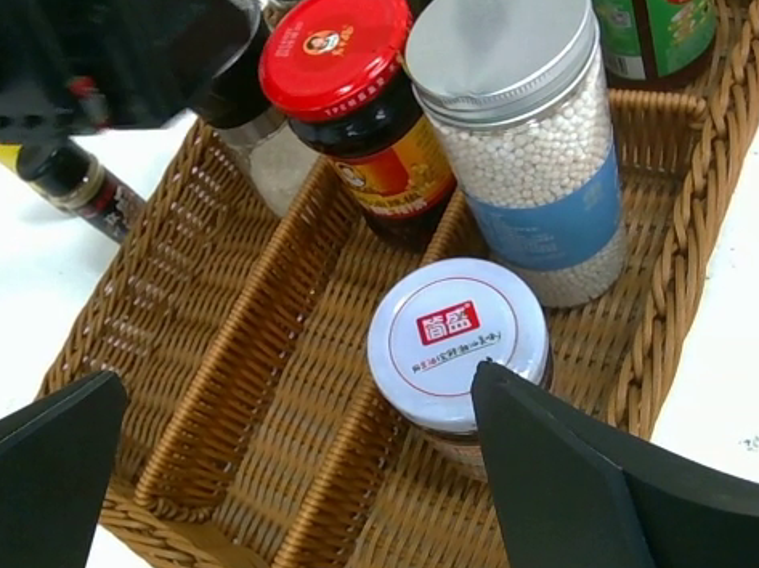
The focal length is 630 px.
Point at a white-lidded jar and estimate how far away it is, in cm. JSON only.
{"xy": [459, 345], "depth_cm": 21.3}
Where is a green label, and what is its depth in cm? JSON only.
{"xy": [676, 32], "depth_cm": 28.5}
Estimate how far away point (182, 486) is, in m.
0.317
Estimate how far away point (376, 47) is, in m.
0.237
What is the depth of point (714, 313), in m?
0.278
